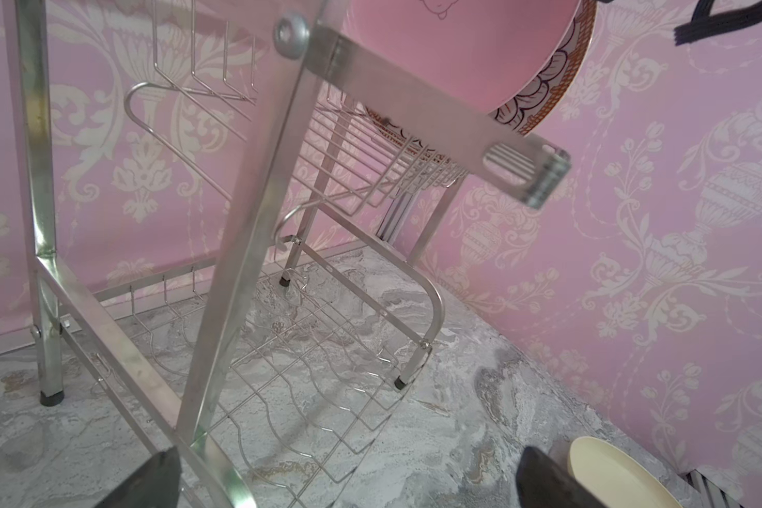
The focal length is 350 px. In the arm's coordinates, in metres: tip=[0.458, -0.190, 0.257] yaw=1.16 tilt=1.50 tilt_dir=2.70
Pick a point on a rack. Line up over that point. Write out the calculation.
Rack: at (291, 367)
Spot straight below the gripper: below the image
Offset right in the image ≈ 0.027 m
Offset up in the image ≈ 0.261 m
Image right, in the arm's axes = (cos(yaw), sin(yaw)) = (cos(1.16), sin(1.16)) = (0.399, 0.917)
Image up, in the arm's axes = (-sin(yaw), cos(yaw)) = (-0.917, 0.399)
Move = offset right × image right + offset up × image up = 0.027 × (0.399, 0.917) + 0.261 × (-0.917, 0.399) = (-0.229, 0.129) m
Goal = tip + move = (0.458, -0.190) + (-0.229, 0.129) = (0.229, -0.061) m
Distance to move = √((-0.229)² + 0.129²) = 0.263 m
Lined up before moving (within 0.02 m)? 0.263 ≥ 0.02, so no
